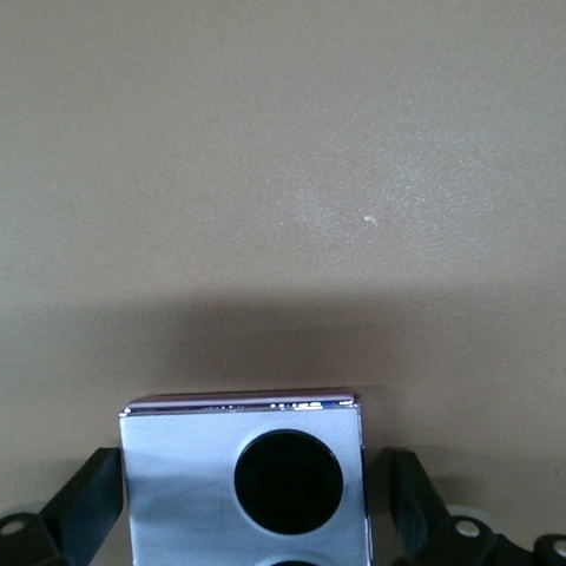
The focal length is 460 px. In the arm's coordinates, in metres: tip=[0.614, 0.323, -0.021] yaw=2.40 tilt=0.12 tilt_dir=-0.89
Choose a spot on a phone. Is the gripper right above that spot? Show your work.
Phone: at (182, 478)
Going straight down, the gripper lands at: (258, 460)
Offset right in the image ~ -0.019 m
Offset up in the image ~ 0.007 m (measured parallel to the ground, though from here the point appears below the landing spot)
Image right, in the arm's axes = (cos(yaw), sin(yaw)) = (cos(2.40), sin(2.40)) = (-0.737, 0.675)
Image up, in the arm's axes = (-sin(yaw), cos(yaw)) = (-0.675, -0.737)
Move = offset right * image right + offset up * image up = -0.019 * (-0.737, 0.675) + 0.007 * (-0.675, -0.737) = (0.009, -0.018) m
New position = tip + move = (0.614, 0.323) + (0.009, -0.018) = (0.623, 0.305) m
Length of the move = sqrt(0.009**2 + (-0.018)**2) = 0.02012 m
Lined up (within 0.02 m)? 0.02012 >= 0.02, so no
